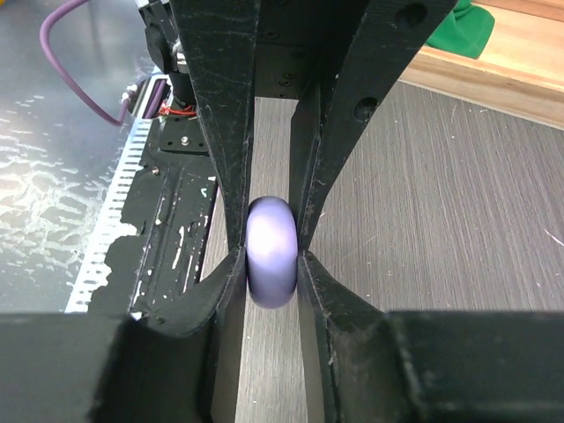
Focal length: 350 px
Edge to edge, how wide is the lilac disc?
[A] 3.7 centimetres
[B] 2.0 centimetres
B
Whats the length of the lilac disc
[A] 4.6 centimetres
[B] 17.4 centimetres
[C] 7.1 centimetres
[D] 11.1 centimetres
A
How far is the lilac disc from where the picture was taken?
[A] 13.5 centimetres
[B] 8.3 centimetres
A
